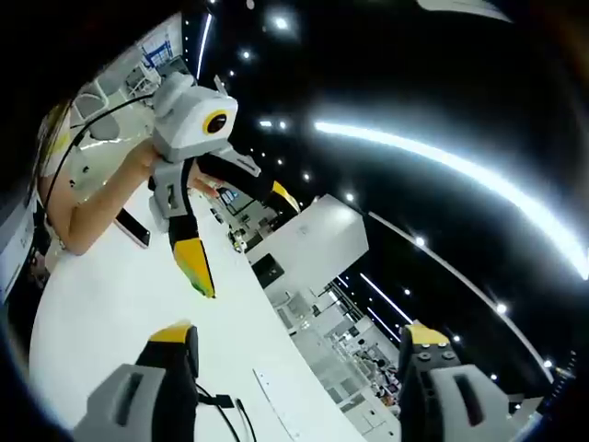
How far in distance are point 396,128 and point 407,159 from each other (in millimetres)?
466

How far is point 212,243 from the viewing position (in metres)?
1.170

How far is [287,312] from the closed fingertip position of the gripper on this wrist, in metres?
2.787

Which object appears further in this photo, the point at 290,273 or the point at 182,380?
the point at 290,273

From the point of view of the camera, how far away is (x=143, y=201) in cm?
58.6

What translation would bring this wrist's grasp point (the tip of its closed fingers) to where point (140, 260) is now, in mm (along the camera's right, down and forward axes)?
(-450, 17, 284)

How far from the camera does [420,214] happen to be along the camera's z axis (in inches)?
100.12

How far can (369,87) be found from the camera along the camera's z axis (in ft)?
5.957

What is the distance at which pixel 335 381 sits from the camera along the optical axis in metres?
1.880

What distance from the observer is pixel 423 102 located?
4.604ft

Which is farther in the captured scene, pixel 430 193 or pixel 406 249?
pixel 406 249

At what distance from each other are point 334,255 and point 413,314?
2.984 metres

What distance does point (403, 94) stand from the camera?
1533 millimetres

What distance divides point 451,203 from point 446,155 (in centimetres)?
113.2

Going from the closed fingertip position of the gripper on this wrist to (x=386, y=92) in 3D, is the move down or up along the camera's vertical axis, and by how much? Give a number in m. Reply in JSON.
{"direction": "up", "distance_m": 1.782}

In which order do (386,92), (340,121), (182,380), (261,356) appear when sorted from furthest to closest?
(340,121), (386,92), (261,356), (182,380)

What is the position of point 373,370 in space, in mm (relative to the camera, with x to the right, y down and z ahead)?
(1887, 3352, 3624)

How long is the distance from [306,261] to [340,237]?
0.780 m

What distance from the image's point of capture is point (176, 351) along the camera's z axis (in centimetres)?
6.6

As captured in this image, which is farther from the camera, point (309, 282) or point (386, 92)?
point (309, 282)

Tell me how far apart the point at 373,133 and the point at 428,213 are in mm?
1499

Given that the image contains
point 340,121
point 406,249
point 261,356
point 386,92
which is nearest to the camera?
point 261,356

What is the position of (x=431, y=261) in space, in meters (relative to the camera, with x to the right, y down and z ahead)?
(2.471, 0.507, 2.910)

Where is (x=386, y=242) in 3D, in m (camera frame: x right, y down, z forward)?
(1.906, 0.176, 3.769)

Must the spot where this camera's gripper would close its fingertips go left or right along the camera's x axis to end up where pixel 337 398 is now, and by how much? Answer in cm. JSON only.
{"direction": "right", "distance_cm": 47.7}

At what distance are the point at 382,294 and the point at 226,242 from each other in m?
4.548

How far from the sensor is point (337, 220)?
3517 millimetres
